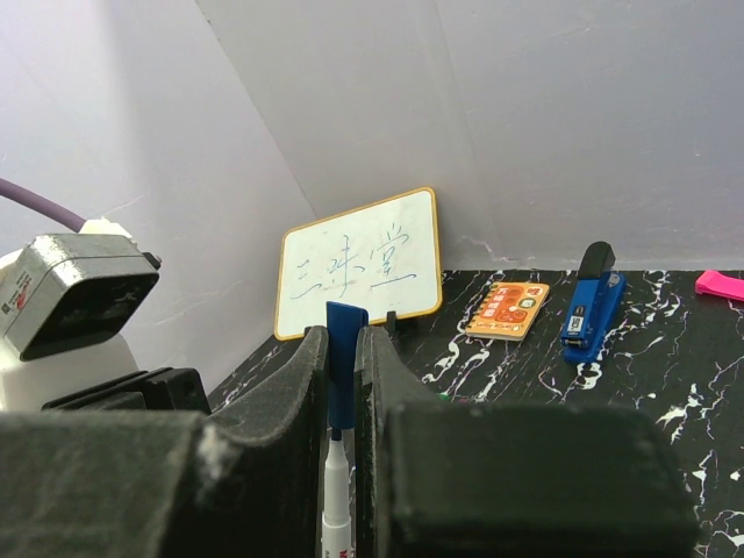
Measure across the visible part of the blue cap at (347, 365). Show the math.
True span ≈ 4.0 cm
Edges: (347, 305), (347, 428)
Apparent span = 428 − 305 = 123 px
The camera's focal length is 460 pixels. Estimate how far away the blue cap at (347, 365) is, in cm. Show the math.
Depth = focal length × true span / apparent span = 460 × 4.0 / 123 = 15.0 cm
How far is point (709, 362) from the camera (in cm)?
41.1
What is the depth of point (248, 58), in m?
0.787
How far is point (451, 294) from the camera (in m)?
0.698
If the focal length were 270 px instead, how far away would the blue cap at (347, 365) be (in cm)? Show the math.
Depth = focal length × true span / apparent span = 270 × 4.0 / 123 = 8.8 cm
